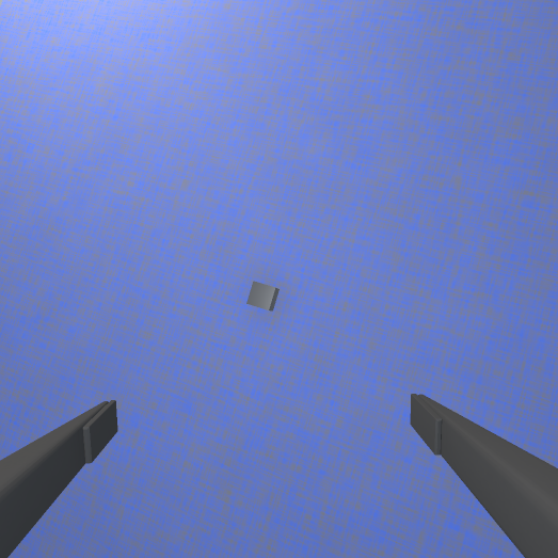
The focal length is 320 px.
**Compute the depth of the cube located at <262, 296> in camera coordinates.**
14.5 inches

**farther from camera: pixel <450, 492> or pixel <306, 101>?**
pixel <306, 101>

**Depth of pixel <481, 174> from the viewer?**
14.6 inches

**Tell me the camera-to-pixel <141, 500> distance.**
15.3 inches

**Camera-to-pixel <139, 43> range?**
18.4 inches

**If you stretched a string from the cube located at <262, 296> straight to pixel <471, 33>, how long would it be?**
15.8 inches

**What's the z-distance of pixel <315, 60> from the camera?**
16.6 inches

